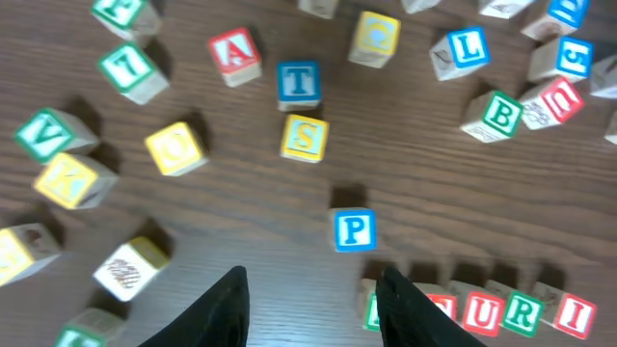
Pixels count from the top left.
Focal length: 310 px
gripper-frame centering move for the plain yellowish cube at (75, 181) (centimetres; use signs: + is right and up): (-16.2, -2.7)
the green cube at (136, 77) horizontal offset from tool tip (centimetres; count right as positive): -12.4
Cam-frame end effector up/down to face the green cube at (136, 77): up
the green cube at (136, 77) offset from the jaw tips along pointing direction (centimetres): 15.9
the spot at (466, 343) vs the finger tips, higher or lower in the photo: lower
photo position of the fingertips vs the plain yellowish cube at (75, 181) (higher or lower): lower
